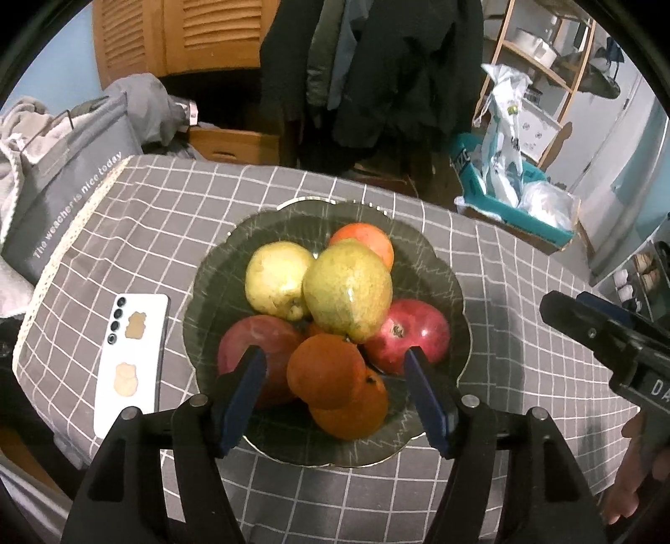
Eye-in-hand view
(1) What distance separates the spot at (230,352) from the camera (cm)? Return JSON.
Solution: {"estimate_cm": 16.5}
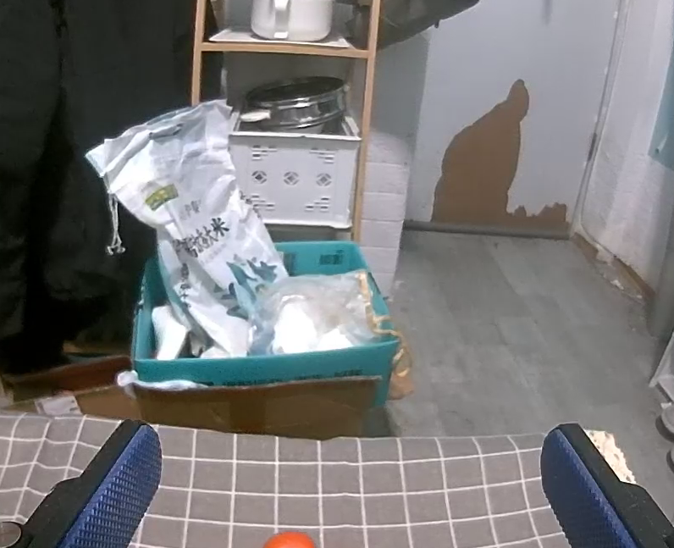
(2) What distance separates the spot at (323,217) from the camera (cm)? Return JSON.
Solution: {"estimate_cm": 91.0}
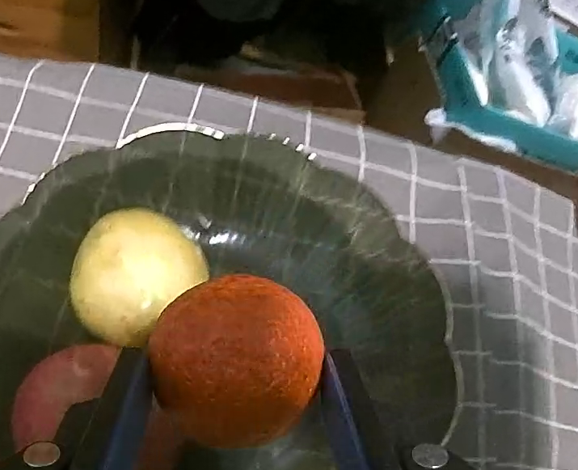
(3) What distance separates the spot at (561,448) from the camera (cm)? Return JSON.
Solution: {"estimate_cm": 27.1}
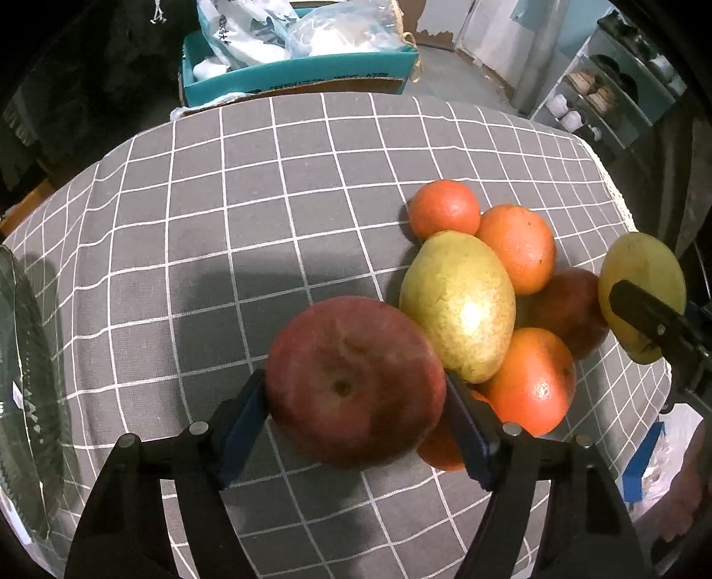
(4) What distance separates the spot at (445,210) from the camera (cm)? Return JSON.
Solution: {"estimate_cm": 14.3}
